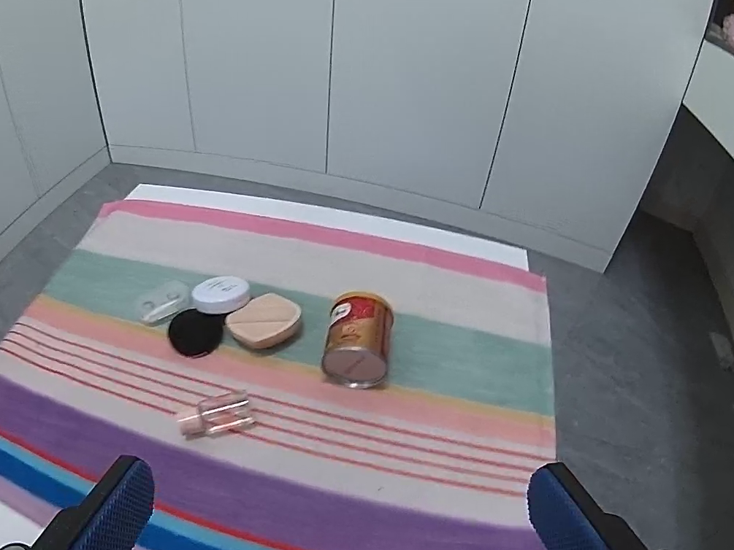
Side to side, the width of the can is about 51 mm.
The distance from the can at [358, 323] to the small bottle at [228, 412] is 127 mm.
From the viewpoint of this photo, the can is 361 mm away.
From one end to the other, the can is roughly 80 mm.
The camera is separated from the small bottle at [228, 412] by 353 mm.
